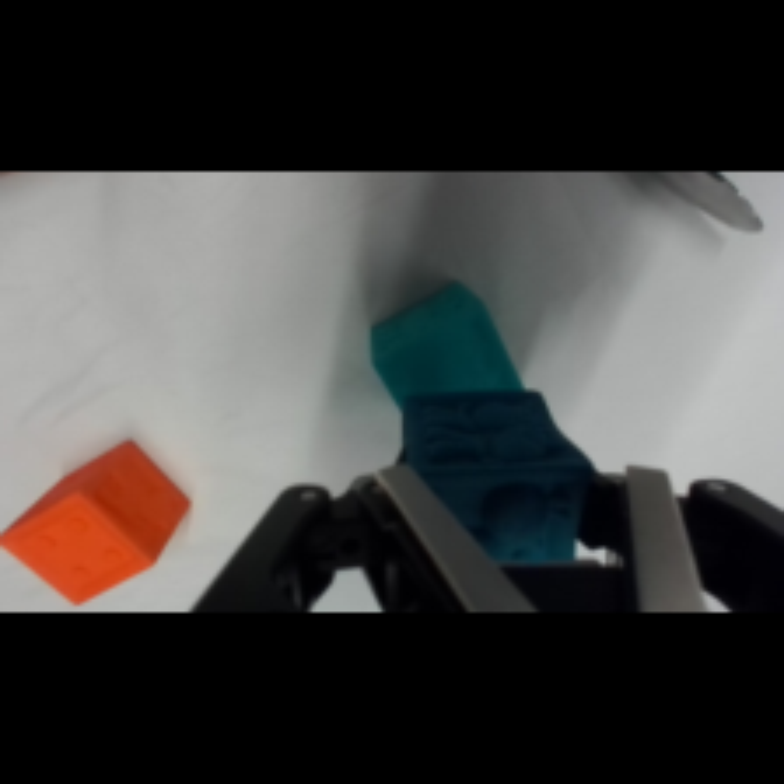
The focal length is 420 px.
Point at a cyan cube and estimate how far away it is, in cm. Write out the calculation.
Location: (446, 351)
Endpoints: (387, 383), (496, 329)
Apparent size = sqrt((496 - 387)^2 + (383 - 329)^2) = 122 px
True size ≈ 5.3 cm
Distance from the camera = focal length * true size / apparent size = 420 * 5.3 / 122 = 18.2 cm
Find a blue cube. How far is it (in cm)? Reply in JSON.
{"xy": [498, 463], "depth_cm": 12.4}
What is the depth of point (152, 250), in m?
0.208
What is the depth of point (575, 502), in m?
0.124
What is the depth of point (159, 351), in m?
0.227
